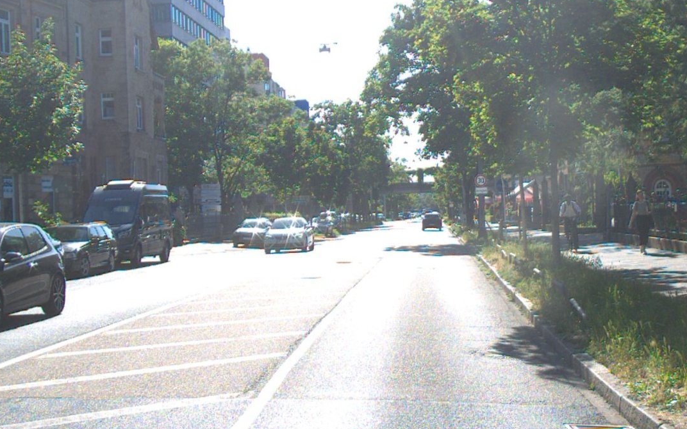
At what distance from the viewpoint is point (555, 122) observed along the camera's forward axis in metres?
19.3

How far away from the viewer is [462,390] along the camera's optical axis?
9399mm

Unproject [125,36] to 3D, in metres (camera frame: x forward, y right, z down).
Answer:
(60.93, -12.62, -9.86)

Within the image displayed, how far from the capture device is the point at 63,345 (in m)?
12.7

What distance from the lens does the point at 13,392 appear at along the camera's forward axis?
9.37m

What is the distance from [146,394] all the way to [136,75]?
2181 inches

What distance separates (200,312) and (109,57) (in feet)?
155

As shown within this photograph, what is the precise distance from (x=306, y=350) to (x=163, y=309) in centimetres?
600

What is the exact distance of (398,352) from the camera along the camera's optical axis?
1160 centimetres

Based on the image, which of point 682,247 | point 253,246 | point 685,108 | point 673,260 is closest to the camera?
point 673,260

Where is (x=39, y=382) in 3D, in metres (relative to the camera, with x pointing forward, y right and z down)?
(9.80, -2.82, 1.49)

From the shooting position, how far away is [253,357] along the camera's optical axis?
37.1 ft

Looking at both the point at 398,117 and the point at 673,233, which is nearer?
the point at 673,233

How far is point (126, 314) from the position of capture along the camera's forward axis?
16784mm

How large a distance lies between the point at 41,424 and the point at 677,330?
6.13 metres

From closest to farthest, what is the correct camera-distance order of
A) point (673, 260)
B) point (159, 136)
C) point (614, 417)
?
point (614, 417) → point (673, 260) → point (159, 136)

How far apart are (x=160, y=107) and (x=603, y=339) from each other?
197 feet

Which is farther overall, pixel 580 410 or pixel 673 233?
pixel 673 233

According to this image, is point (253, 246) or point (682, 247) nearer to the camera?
point (682, 247)

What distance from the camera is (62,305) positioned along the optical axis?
17.5 meters

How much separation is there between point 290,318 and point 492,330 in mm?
3158

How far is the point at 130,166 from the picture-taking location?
60921mm

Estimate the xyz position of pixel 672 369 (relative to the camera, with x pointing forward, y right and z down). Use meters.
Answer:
(8.94, 2.89, 1.29)
